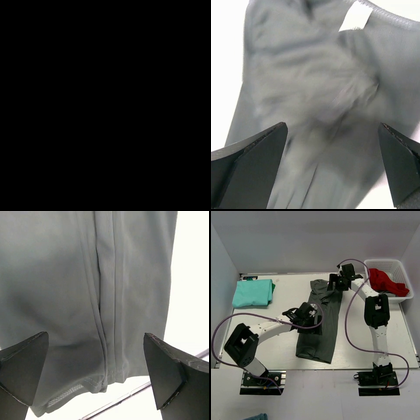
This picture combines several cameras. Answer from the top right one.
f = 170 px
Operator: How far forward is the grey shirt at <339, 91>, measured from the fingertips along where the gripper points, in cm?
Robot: 5.5 cm.
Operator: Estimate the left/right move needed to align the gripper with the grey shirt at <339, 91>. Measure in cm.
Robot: Right: 0.6 cm.
